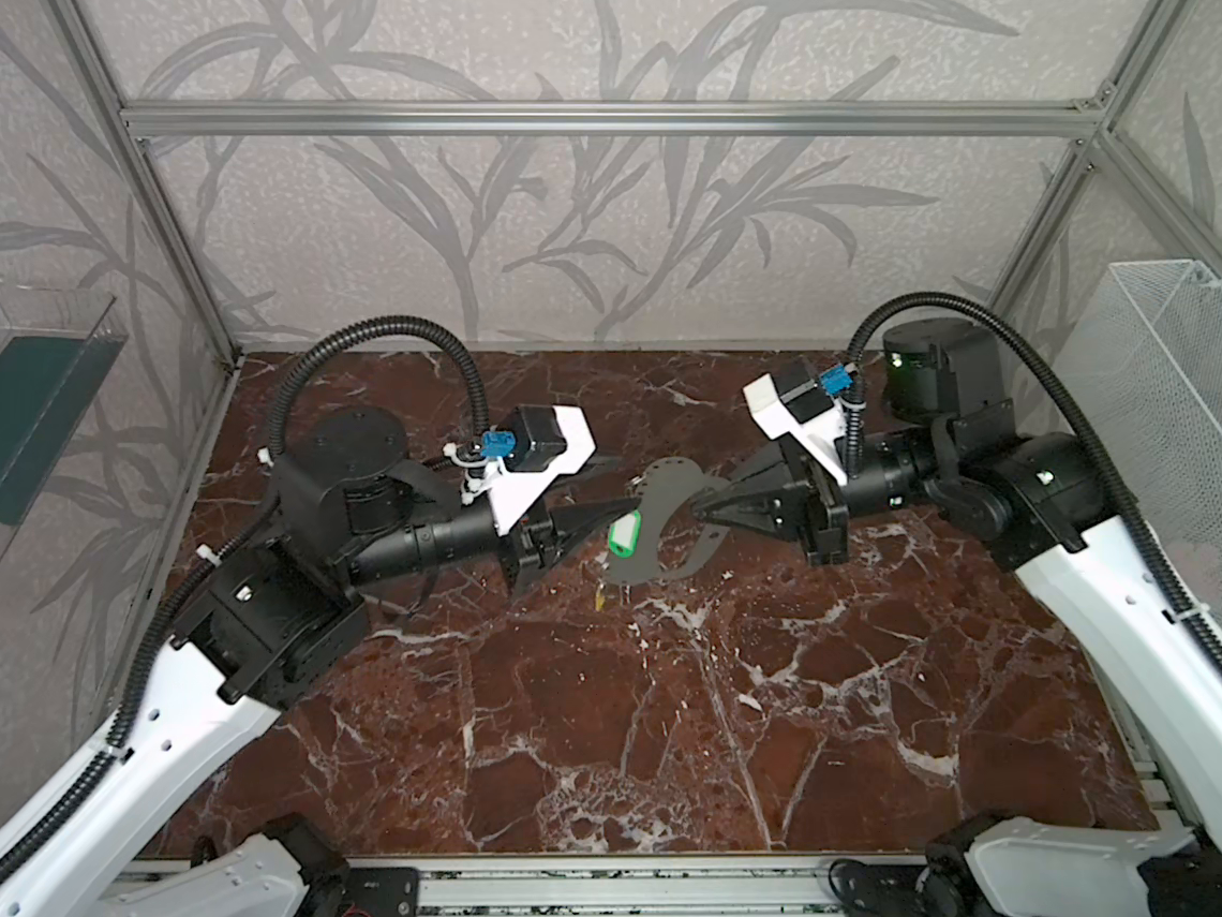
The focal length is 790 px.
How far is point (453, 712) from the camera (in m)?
0.878
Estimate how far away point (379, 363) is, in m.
1.216
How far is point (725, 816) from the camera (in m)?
0.816
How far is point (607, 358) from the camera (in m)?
1.233
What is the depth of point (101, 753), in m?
0.402
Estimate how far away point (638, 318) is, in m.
1.234
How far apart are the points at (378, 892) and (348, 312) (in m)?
0.786
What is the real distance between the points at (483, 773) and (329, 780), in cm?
16.4
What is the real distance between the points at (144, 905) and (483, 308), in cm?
87.2
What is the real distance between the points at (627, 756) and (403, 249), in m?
0.739
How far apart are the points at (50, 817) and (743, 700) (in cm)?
68.6
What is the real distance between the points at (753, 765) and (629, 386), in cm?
55.7
